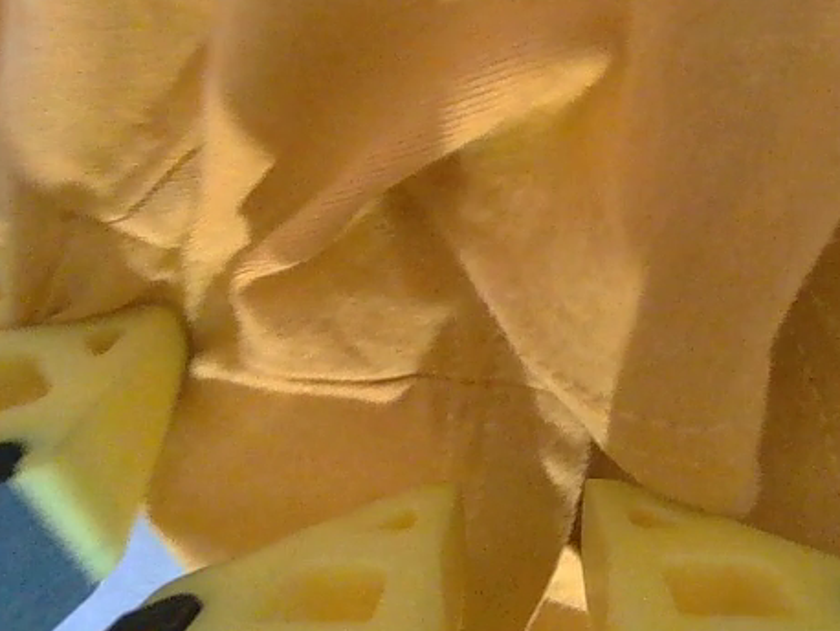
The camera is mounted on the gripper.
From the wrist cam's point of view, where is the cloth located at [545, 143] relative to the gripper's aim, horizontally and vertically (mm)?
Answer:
right: 3 / up: 46
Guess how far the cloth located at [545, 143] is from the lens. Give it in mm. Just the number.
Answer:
85
